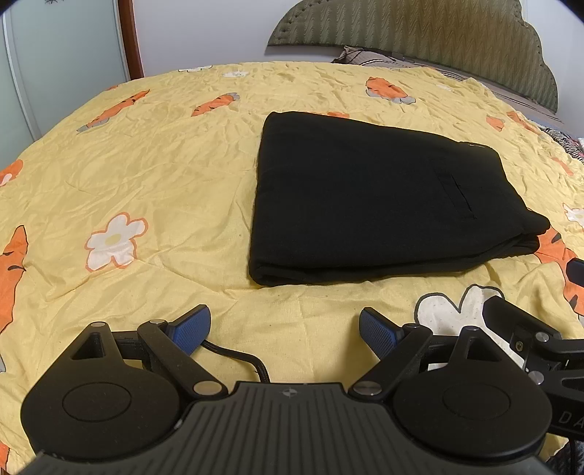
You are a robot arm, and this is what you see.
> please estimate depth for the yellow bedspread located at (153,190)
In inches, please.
about 9.5 in
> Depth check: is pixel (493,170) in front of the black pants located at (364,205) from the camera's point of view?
no
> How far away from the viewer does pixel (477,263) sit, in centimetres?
about 17.0 cm
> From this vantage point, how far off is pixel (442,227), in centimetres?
about 18.0 cm
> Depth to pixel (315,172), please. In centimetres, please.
about 22.7 cm
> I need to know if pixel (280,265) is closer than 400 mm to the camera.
yes
